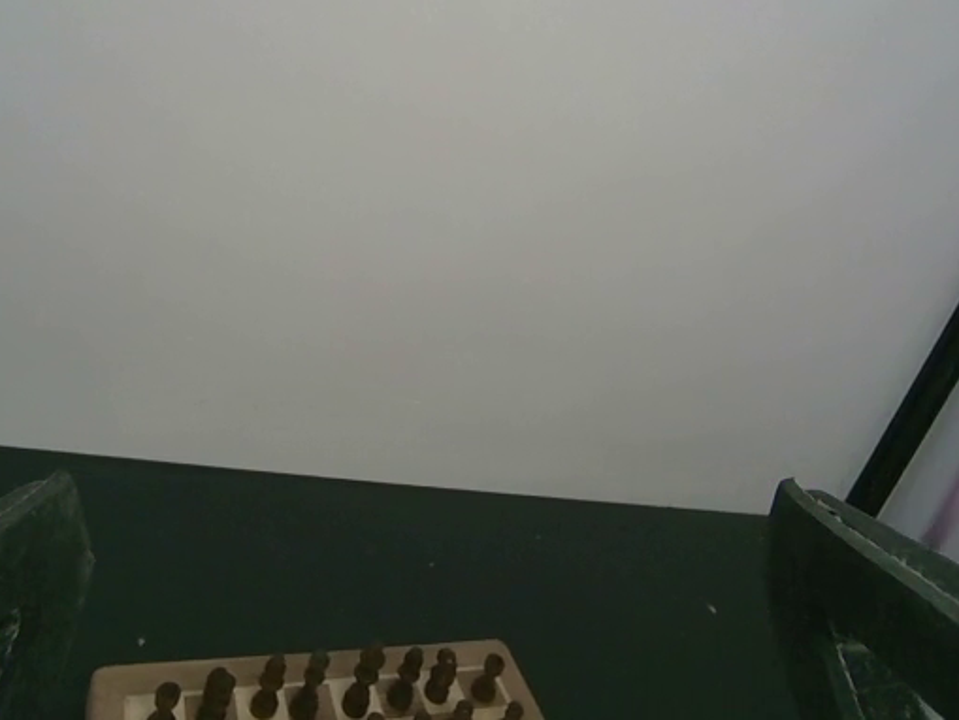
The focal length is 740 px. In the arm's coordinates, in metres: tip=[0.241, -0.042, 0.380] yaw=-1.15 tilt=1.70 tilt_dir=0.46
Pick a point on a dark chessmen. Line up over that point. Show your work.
Dark chessmen: at (326, 692)
Where the gripper would land: below the image
Offset right in the image ≈ 0.031 m
Offset up in the image ≈ 0.285 m
Image right, in the arm's axes = (cos(yaw), sin(yaw)) = (cos(-1.15), sin(-1.15)) = (0.408, -0.913)
Image up, in the arm's axes = (-sin(yaw), cos(yaw)) = (0.913, 0.408)
Move = offset right × image right + offset up × image up = 0.031 × (0.408, -0.913) + 0.285 × (0.913, 0.408) = (0.273, 0.088) m
Goal = tip + move = (0.241, -0.042) + (0.273, 0.088) = (0.514, 0.046) m
Distance to move = √(0.273² + 0.088²) = 0.287 m
Lined up before moving (within 0.02 m)? 0.287 ≥ 0.02, so no
